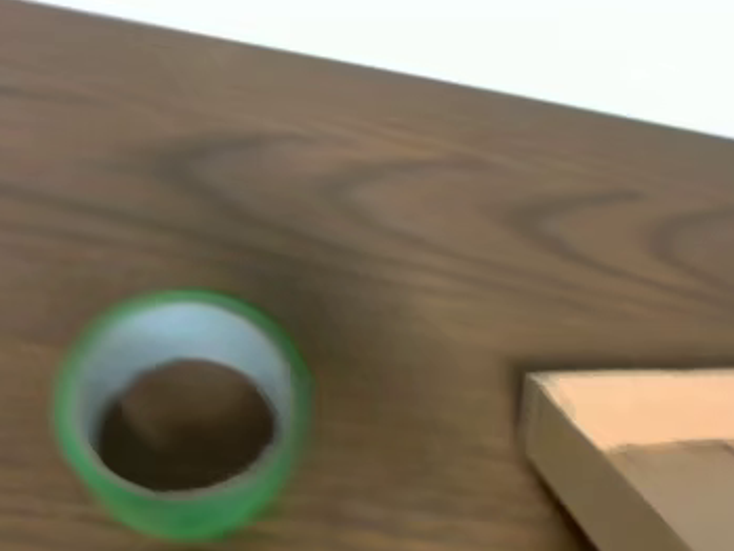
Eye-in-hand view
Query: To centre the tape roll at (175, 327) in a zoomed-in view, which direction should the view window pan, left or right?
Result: left
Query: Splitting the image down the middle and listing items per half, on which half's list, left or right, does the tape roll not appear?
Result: right
